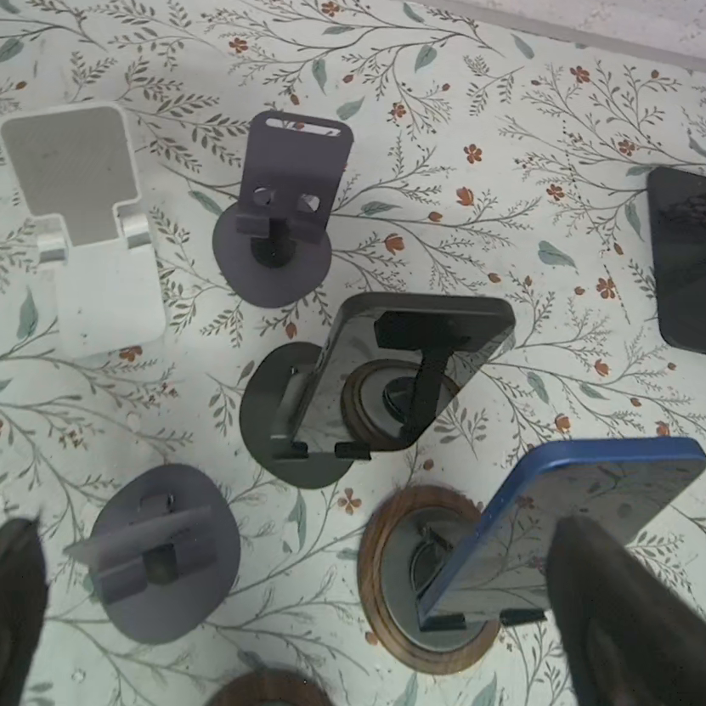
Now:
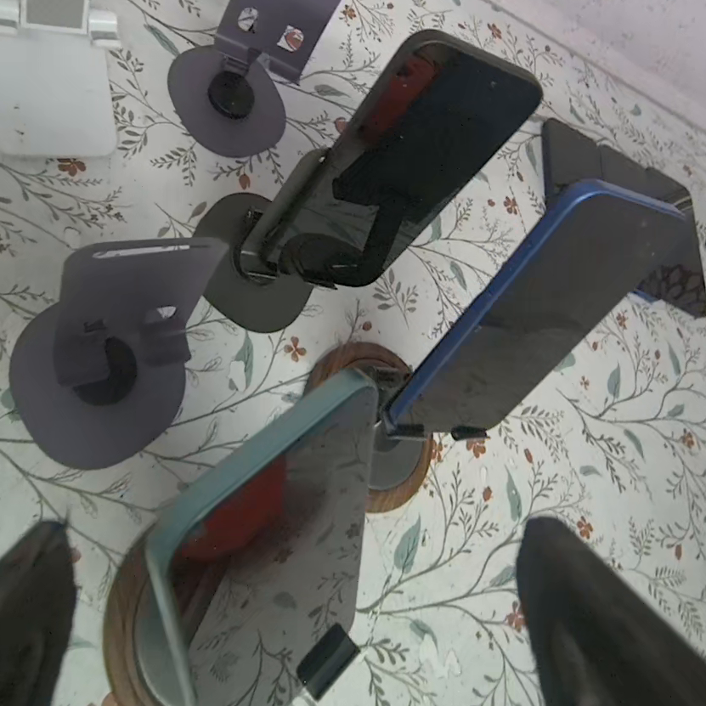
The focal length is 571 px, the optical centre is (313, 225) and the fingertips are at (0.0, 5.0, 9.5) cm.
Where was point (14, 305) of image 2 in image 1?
[88, 495]
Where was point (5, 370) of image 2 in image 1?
[84, 557]
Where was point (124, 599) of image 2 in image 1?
out of view
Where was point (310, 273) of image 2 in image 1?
[345, 445]
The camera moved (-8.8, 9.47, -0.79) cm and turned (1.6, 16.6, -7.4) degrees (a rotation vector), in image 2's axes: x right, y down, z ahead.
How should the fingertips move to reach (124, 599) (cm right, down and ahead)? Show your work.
Same point in image 1: out of view, so can't triangulate
Depth ≈ 25.2 cm
Right of the camera ≈ -8.3 cm
Down from the camera ≈ 15.5 cm
From the fingertips = (right, down, depth) − fingertips = (-8.3, 15.5, 25.2) − (0.0, 5.0, 9.5) = (-8.3, 10.5, 15.7) cm
Between the fingers? no
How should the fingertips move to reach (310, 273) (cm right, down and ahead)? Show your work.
Same point in image 1: (345, 445)
Lens distortion: small
With the camera's turn undone = (345, 445) rotated by (-1.6, -16.6, 7.4) degrees = (145, 463)
Disparity in y = 463 − 273 = 190 px
Pixels from centre = 463 − 225 = 238 px
Depth = (focal length × move down − pixels from centre × move ahead) / disparity = (571 × 9.47 − 238 × (-0.79)) / 190 = (5407.37 − (-188.02)) / 190 = 5595.39 / 190 = 29.4 cm
Right of the camera ≈ -0.1 cm
Down from the camera ≈ 2.3 cm
From the fingertips = (right, down, depth) − fingertips = (-0.1, 2.3, 29.4) − (0.0, 5.0, 9.5) = (-0.1, -2.7, 19.9) cm
Between the fingers? no
